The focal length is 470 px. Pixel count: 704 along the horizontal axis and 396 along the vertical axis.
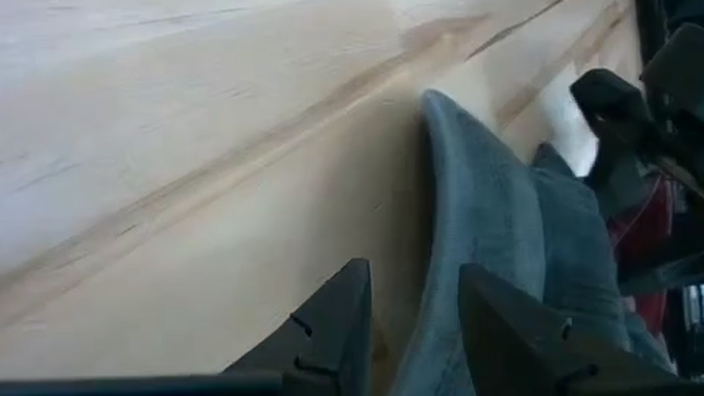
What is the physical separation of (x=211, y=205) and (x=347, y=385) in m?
0.068

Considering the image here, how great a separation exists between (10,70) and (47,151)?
0.052ft

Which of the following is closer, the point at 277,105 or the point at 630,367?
the point at 630,367

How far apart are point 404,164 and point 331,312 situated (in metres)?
0.115

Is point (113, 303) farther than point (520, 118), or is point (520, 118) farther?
point (520, 118)

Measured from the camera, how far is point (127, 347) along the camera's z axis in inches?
4.10

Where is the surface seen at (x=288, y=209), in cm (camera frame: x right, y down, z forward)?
(-1.9, 0.3, 14.0)

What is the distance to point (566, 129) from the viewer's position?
0.332 metres

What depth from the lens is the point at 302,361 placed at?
0.062 m

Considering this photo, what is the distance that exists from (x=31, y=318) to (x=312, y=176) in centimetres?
8.1

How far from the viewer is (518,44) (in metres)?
0.279

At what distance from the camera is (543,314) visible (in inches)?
3.01

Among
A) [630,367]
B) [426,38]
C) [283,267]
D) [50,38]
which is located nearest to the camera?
[630,367]

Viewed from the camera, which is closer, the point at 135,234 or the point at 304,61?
the point at 135,234

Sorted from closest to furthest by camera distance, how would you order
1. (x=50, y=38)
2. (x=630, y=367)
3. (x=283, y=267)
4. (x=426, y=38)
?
(x=630, y=367), (x=50, y=38), (x=283, y=267), (x=426, y=38)

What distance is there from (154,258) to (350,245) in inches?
2.65

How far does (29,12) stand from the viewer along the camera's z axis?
0.094m

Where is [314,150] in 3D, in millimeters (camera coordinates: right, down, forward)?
(-12, -15, 149)

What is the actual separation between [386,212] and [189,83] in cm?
8.5

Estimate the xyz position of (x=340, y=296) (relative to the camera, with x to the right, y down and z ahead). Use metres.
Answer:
(-0.002, 0.018, 0.085)

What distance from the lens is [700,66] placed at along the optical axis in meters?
0.199

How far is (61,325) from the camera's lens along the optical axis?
0.095m

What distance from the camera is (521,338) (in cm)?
7.0
